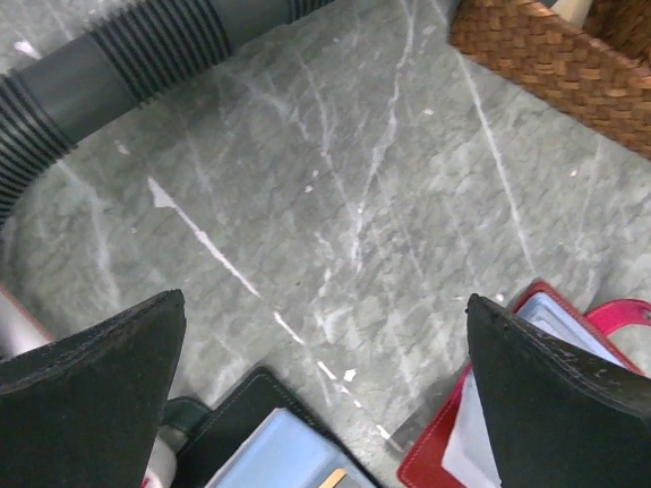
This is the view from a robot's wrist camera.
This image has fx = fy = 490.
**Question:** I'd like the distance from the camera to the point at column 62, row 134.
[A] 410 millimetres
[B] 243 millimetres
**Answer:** [B]

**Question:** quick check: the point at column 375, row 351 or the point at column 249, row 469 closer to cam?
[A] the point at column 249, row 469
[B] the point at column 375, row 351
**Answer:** [A]

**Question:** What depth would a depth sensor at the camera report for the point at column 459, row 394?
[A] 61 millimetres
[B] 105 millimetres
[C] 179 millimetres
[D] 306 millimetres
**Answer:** [D]

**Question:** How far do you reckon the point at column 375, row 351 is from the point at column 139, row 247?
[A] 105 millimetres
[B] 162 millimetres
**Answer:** [B]

